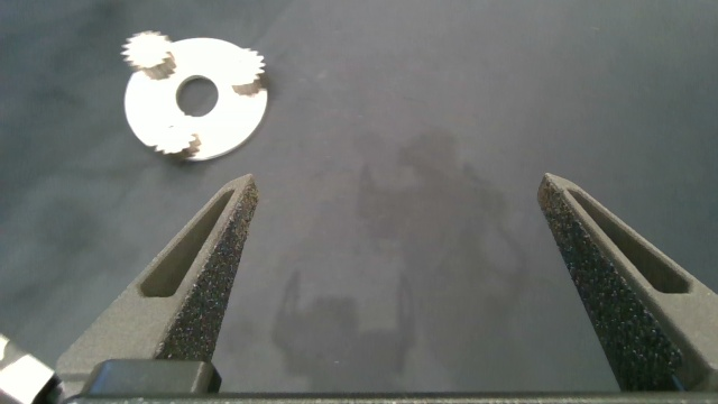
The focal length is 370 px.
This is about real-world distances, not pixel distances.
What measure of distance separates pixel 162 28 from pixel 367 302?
14.69 inches

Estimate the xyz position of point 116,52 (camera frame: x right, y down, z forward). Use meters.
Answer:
(-0.270, -0.164, 0.393)

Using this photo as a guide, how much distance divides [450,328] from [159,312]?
1.050 feet

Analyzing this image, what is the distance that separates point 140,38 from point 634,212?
1.810 ft

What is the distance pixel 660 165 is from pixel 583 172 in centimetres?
9.3

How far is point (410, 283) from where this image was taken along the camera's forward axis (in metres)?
0.36

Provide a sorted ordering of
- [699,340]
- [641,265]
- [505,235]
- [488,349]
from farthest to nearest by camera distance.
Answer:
[505,235] > [488,349] > [641,265] > [699,340]

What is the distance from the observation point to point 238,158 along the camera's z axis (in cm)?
37.4

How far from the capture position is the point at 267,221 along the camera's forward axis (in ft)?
1.19

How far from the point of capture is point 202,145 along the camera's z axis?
0.37m

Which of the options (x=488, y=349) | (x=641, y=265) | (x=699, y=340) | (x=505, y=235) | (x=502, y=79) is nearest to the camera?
(x=699, y=340)

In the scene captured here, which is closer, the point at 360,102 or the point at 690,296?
the point at 690,296

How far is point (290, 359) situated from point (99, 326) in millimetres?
291

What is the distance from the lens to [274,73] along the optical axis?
0.40 meters

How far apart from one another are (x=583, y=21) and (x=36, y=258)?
649 mm

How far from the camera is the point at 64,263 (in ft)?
1.12

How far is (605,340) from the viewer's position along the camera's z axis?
88 mm

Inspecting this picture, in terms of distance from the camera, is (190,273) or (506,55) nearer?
(190,273)

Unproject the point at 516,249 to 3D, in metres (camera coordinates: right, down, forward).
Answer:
(0.157, 0.048, 0.373)

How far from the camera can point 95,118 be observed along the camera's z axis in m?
0.37

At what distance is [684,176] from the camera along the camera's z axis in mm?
407

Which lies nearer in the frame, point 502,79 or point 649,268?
point 649,268

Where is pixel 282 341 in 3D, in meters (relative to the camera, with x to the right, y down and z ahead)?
(-0.076, 0.129, 0.338)
